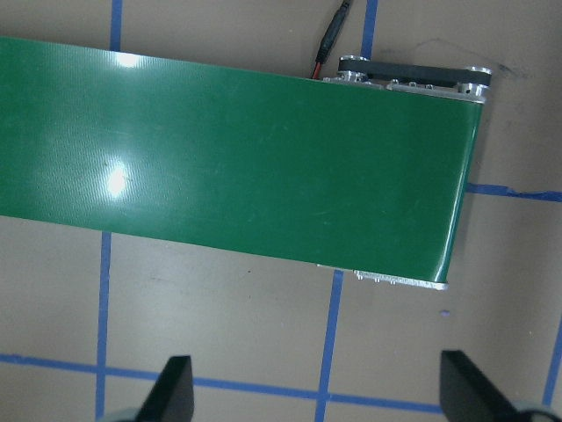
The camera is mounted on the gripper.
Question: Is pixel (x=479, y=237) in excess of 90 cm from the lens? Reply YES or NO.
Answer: NO

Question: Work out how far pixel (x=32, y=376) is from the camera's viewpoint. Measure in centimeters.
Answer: 45.3 cm

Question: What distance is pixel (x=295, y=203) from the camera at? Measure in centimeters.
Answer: 34.4 cm

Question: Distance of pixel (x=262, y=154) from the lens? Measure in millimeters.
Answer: 339 mm

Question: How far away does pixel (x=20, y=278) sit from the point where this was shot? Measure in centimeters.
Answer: 43.5 cm

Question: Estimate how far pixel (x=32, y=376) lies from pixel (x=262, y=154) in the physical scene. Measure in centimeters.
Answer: 37.2 cm

